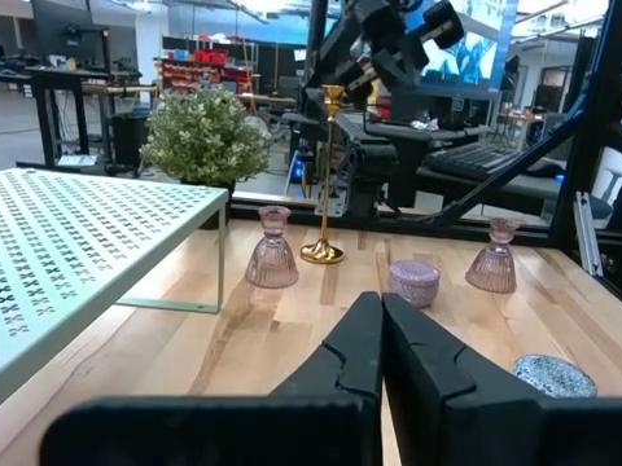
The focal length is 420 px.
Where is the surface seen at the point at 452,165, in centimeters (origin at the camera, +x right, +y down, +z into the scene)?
(31.6, -15.1, 91.2)

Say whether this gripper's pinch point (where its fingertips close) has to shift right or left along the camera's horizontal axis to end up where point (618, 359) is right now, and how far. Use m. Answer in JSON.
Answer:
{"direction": "right", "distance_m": 0.299}

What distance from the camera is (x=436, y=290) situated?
0.455m

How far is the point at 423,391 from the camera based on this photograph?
67 mm

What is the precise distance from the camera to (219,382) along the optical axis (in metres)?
0.349

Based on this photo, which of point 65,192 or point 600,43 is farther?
point 600,43

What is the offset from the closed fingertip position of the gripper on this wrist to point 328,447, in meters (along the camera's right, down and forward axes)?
(-0.017, -0.002, -0.073)

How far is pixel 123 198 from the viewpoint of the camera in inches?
14.25

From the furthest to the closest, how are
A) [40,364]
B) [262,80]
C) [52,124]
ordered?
[262,80]
[52,124]
[40,364]

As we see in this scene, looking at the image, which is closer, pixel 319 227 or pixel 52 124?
pixel 319 227

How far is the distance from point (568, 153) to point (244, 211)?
564 mm

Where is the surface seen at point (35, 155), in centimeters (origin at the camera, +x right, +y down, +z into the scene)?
(-210.3, -59.1, 336.9)

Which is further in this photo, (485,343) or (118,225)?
(485,343)

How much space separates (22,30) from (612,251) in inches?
209.52

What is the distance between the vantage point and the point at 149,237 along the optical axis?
285mm

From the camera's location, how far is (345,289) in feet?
1.669

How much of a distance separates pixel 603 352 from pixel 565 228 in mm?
335

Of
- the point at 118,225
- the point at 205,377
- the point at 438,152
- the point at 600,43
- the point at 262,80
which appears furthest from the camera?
the point at 262,80

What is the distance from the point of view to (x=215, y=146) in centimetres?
64.0

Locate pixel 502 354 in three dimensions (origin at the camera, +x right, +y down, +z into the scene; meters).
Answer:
(0.193, 0.122, 0.408)

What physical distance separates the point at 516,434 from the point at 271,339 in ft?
1.255

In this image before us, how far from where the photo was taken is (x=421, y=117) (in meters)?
1.161

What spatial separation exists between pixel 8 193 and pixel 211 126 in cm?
31.9

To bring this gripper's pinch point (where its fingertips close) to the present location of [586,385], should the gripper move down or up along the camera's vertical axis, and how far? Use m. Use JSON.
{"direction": "down", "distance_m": 0.095}

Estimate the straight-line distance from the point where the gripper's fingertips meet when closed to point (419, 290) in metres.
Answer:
0.353

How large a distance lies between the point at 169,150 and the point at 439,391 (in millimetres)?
639

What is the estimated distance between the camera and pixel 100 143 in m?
3.514
